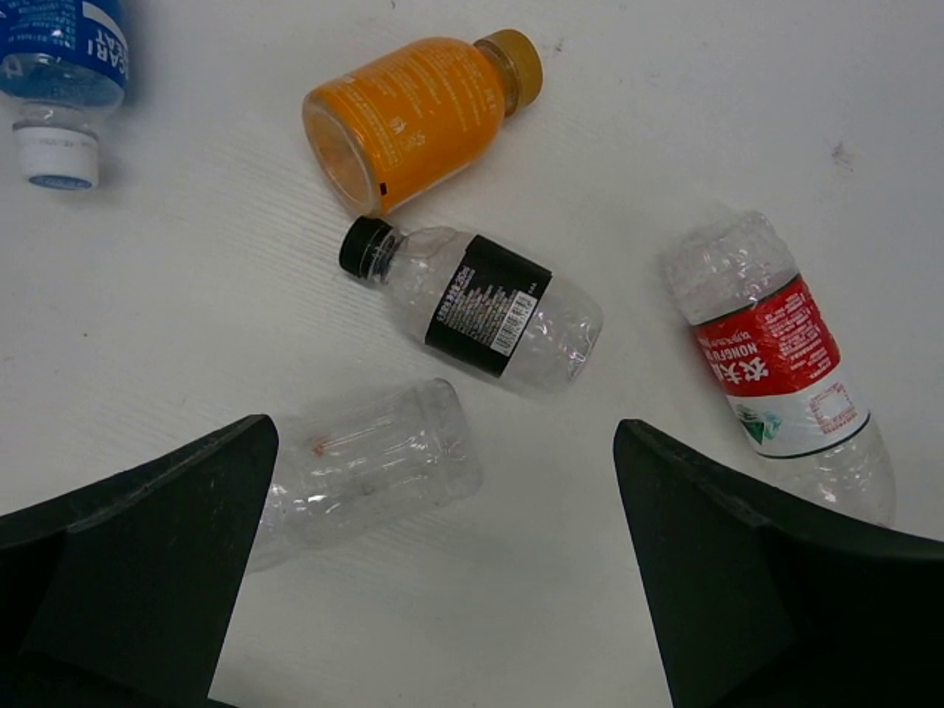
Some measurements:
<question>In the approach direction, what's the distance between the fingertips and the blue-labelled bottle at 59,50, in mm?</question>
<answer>Something like 172 mm.</answer>
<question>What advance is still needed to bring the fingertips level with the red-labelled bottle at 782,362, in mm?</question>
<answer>105 mm more.</answer>
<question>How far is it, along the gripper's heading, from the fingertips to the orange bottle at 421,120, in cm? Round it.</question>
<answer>Something like 16 cm.</answer>
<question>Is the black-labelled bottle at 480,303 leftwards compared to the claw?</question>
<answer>No</answer>
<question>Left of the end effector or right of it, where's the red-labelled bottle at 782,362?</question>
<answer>My answer: right.</answer>
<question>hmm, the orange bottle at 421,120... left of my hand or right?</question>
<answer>left</answer>
